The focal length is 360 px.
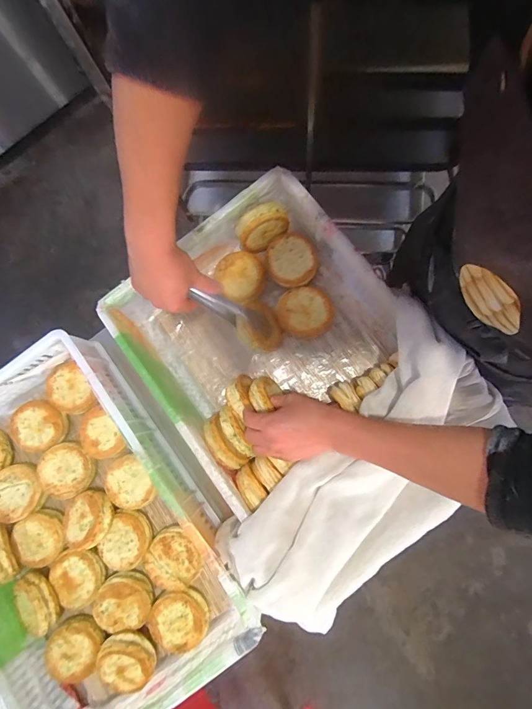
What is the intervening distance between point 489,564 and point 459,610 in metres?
0.217

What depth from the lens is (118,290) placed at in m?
0.620

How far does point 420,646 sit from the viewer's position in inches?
55.68

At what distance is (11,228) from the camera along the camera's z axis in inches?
73.87

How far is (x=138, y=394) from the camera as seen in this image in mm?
746

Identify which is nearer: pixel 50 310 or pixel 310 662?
pixel 310 662

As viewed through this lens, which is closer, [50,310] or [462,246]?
[462,246]

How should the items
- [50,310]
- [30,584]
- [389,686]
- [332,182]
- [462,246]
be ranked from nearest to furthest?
[462,246]
[30,584]
[332,182]
[389,686]
[50,310]

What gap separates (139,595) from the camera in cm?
63.4

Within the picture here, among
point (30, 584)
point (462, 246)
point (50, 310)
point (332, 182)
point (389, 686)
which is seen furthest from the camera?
point (50, 310)

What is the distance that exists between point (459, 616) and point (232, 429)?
56.70 inches

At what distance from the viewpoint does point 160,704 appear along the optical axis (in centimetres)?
54.0

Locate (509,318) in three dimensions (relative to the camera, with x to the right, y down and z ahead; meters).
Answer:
(0.225, -0.033, 0.333)

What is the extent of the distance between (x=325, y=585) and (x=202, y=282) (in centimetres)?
47.1

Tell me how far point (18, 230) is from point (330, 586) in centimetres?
218.3

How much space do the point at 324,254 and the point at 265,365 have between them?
23.9 cm

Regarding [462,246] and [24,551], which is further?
[24,551]

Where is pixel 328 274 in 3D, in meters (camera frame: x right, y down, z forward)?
(0.122, -0.154, 0.698)

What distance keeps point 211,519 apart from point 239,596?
0.142m

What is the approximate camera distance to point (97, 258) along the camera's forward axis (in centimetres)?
175.5

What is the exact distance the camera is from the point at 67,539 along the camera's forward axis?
0.656 m

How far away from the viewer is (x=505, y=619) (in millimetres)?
1437

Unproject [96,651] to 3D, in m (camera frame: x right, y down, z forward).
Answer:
(-0.299, 0.525, 0.637)
